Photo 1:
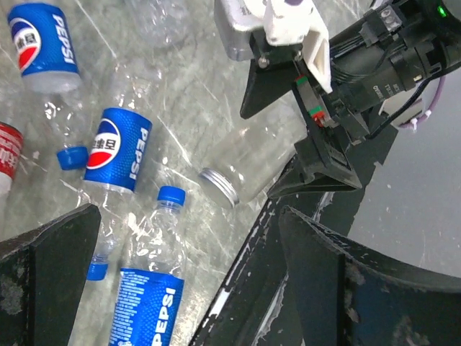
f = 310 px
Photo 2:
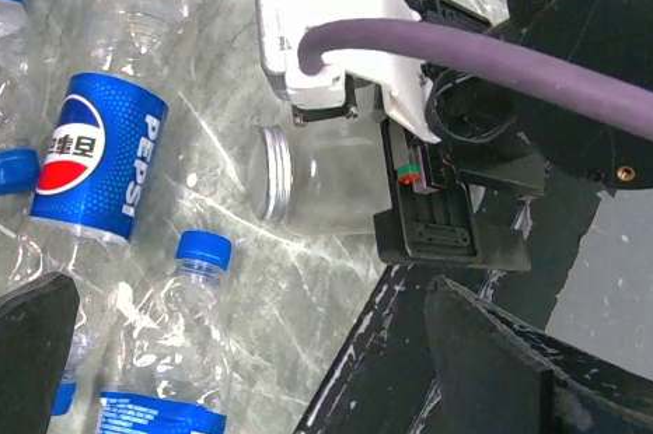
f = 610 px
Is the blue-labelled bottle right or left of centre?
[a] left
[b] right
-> a
